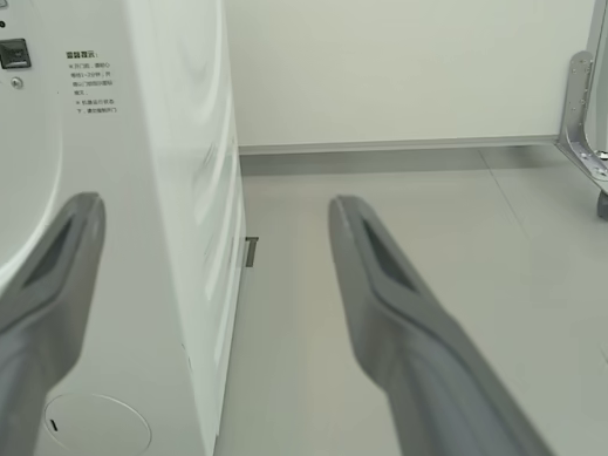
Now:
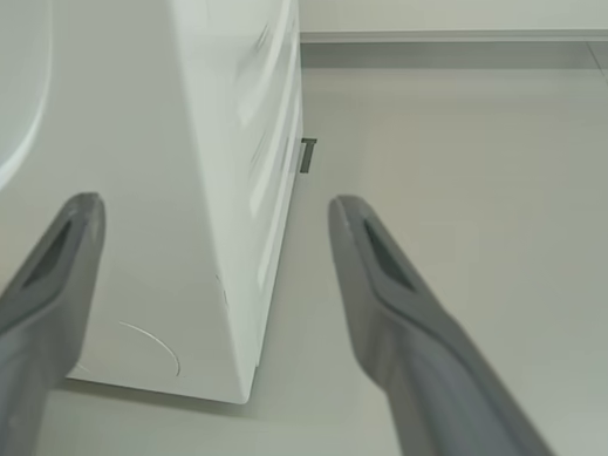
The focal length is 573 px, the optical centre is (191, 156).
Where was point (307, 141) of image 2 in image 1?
[250, 239]
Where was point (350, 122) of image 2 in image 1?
[286, 222]
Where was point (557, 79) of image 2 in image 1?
[455, 178]
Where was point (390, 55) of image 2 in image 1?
[317, 163]
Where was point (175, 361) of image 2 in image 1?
[147, 431]
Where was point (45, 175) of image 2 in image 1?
hidden
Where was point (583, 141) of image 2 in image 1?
[479, 230]
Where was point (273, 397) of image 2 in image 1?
out of view
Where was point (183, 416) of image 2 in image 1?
out of view
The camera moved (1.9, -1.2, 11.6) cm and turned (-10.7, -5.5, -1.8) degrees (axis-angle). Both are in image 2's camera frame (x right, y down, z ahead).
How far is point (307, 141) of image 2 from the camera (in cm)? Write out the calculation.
Match in image 1: (250, 239)
Lens distortion: small
With the camera's turn undone = (250, 239) rotated by (10.7, 5.5, 1.8) degrees = (305, 134)
Parallax in y = 134 - 141 = -7 px, too small to triangulate
Depth by eye: about 85.2 cm
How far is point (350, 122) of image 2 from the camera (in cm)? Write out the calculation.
Match in image 1: (286, 222)
Lens distortion: small
With the camera's turn undone = (286, 222) rotated by (10.7, 5.5, 1.8) degrees = (343, 119)
Parallax in x = 343 - 350 = -7 px, too small to triangulate
Depth by eye: about 87.0 cm
